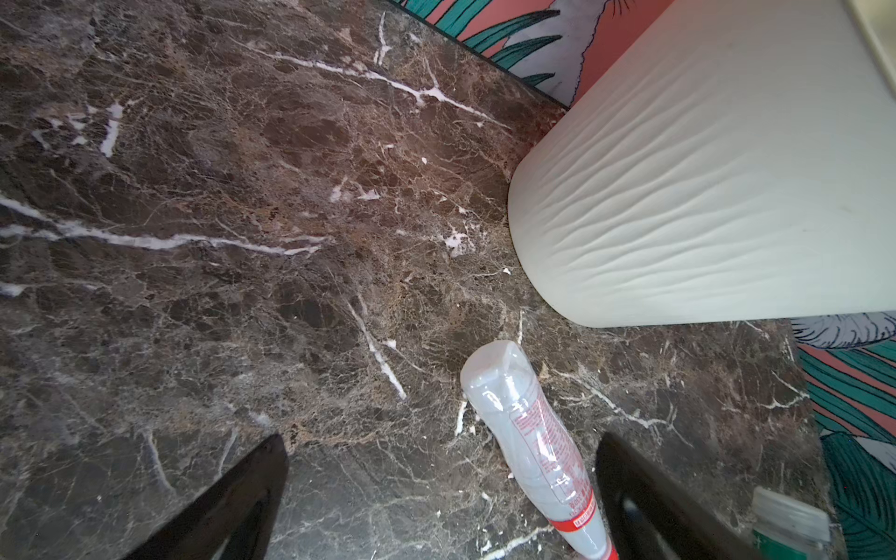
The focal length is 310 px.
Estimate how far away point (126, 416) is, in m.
0.181
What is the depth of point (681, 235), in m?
0.201
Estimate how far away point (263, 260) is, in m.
0.232
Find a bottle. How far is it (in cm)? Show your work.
Location: (499, 381)
Opposite edges: (512, 472), (571, 439)
Size in the image = √((571 − 512)² + (472 − 439)²) = 68 px
Actual size ≈ 5.2 cm
Depth = focal length × actual size / size in the image = 310 × 5.2 / 68 = 23.7 cm
